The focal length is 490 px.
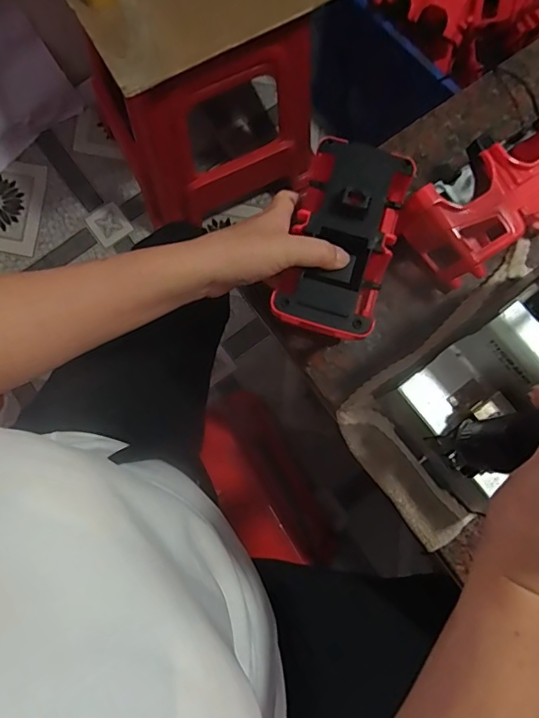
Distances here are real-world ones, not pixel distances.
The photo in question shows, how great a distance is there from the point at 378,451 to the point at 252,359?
0.72m

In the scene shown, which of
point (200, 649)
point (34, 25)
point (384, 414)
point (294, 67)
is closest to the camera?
point (200, 649)

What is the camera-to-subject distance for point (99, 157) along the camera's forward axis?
48.51 inches

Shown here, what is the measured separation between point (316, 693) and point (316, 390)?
47.6 centimetres

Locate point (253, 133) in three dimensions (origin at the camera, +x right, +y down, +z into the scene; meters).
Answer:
(-0.039, -0.572, 1.250)

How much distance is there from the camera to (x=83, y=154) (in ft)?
3.92

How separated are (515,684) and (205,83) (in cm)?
79.8

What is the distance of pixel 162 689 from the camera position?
17.8 cm

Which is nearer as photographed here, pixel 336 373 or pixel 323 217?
pixel 323 217

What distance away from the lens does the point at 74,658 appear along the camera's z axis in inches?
6.54

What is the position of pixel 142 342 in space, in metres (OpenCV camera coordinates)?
(-0.138, -0.018, 0.534)

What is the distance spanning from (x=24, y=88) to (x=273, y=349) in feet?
2.62

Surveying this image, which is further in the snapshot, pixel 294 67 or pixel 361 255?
pixel 294 67

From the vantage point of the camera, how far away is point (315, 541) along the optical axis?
2.981 feet

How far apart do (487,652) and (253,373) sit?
908 millimetres

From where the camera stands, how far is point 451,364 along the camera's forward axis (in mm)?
365

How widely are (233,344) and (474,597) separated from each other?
3.023ft

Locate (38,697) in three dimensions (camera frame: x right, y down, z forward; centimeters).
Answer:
(-7.2, 10.5, 15.3)

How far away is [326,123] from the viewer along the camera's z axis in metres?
1.02

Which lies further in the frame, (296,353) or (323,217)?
(296,353)

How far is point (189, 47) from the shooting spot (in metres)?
0.65

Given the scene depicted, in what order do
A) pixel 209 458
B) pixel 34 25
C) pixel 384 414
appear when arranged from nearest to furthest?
pixel 384 414 → pixel 209 458 → pixel 34 25

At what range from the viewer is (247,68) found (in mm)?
756
